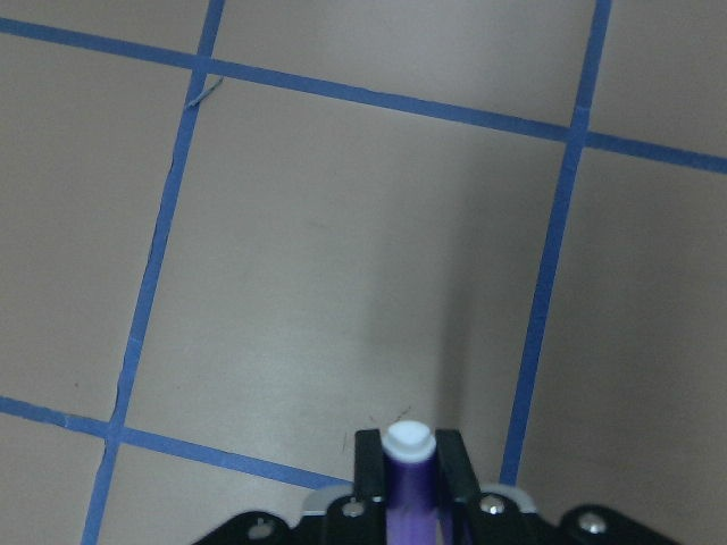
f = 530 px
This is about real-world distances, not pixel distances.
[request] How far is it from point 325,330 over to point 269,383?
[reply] 4.9 cm
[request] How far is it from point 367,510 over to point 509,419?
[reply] 23.6 cm
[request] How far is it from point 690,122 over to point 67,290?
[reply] 41.1 cm
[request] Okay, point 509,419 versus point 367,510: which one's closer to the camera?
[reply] Point 367,510
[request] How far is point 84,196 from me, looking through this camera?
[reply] 34.8 cm
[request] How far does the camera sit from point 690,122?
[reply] 32.9 cm
